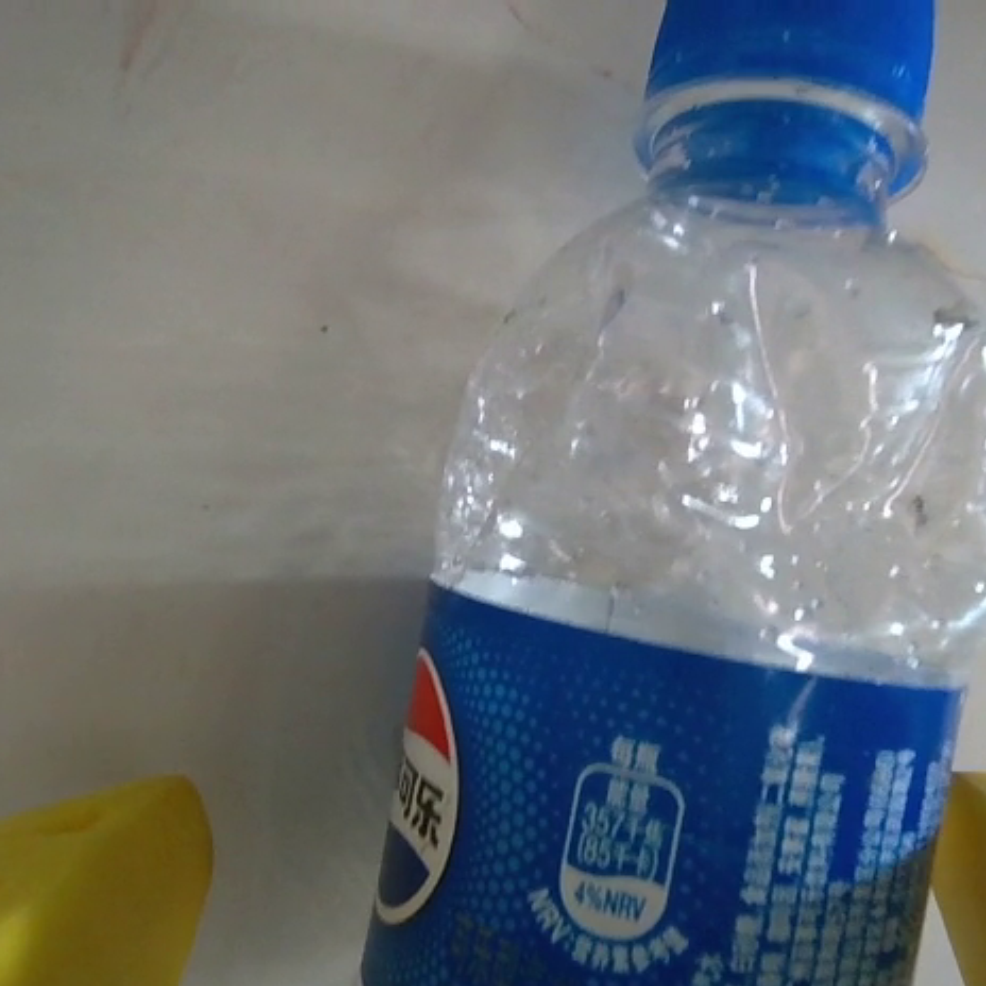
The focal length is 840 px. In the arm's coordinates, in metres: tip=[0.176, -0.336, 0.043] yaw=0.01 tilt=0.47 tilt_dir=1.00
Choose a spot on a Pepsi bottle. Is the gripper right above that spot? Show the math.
Pepsi bottle: at (723, 553)
Going straight down, the gripper lands at: (567, 819)
Gap right in the image: about 0.006 m
Gap up in the image: about 0.033 m
Image right, in the arm's axes = (cos(yaw), sin(yaw)) = (cos(0.01), sin(0.01)) = (1.000, 0.010)
Image up, in the arm's axes = (-sin(yaw), cos(yaw)) = (-0.010, 1.000)
Move = gap right * image right + gap up * image up = 0.006 * (1.000, 0.010) + 0.033 * (-0.010, 1.000) = (0.006, 0.033) m
New position = tip + move = (0.176, -0.336) + (0.006, 0.033) = (0.182, -0.303) m
Length of the move = sqrt(0.006^2 + 0.033^2) = 0.034 m
Lined up (within 0.02 m)? 0.034 >= 0.02, so no
